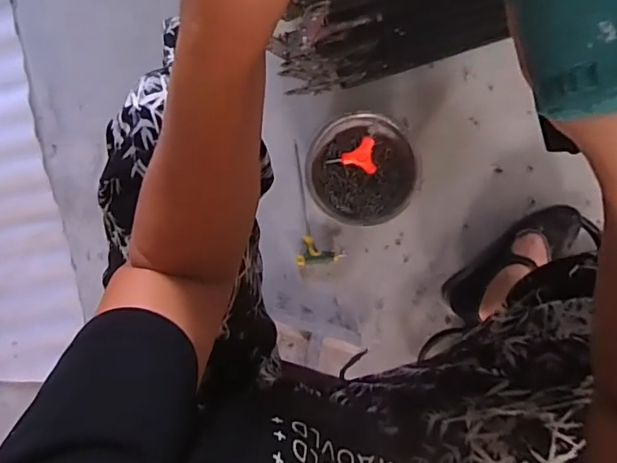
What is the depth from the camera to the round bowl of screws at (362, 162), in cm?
85.8
